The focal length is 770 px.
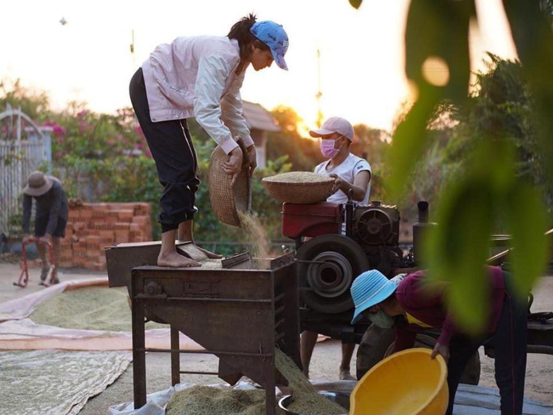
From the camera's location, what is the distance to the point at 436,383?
380cm

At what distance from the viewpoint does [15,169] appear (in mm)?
13644

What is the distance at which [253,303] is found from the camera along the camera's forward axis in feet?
12.4

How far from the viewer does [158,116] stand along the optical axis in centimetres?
410

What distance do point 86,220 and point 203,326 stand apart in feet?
27.3

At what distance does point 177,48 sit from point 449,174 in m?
3.56

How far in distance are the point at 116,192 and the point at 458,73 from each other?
41.7ft

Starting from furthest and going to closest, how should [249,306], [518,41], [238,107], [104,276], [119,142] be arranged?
[119,142] → [104,276] → [238,107] → [249,306] → [518,41]

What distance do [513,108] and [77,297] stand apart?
8086 mm

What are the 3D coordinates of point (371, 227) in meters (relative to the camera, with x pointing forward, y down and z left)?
(4.76, 0.13, -0.58)

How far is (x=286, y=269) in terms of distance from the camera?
4.36 meters

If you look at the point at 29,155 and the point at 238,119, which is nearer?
the point at 238,119

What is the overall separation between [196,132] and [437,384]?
19744 millimetres

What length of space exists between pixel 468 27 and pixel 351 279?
13.4ft

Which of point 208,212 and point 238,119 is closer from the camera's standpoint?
point 238,119

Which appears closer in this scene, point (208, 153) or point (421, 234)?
point (421, 234)

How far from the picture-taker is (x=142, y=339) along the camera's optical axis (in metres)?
4.06

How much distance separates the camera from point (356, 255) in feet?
15.4

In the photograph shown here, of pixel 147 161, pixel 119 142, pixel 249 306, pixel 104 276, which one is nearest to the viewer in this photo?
pixel 249 306

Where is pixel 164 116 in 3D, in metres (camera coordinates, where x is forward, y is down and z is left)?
(4.10, -0.49, 0.60)

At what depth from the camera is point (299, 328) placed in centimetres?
445

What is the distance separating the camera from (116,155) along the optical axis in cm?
1562

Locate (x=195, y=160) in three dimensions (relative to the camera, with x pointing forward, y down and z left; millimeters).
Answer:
(4301, -263, 453)
